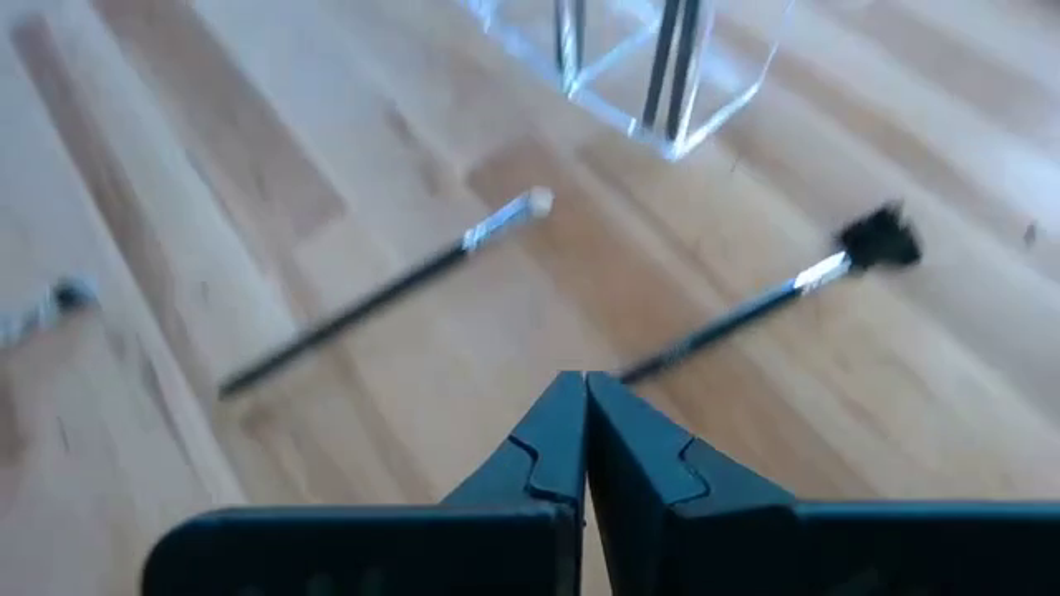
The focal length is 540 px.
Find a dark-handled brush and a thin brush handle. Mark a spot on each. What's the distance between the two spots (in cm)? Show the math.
Dark-handled brush: at (532, 206), depth ≈ 21.8 cm
Thin brush handle: at (668, 24), depth ≈ 19.6 cm
Gap across the image ≈ 8.1 cm
Depth gap = 21.8 - 19.6 = 2.2 cm
Distance = sqrt(gap across the image^2 + depth gap^2) = sqrt(8.1^2 + 2.2^2) = 8.4 cm
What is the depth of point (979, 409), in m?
0.17
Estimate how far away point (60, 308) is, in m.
0.22
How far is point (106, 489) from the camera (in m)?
0.19
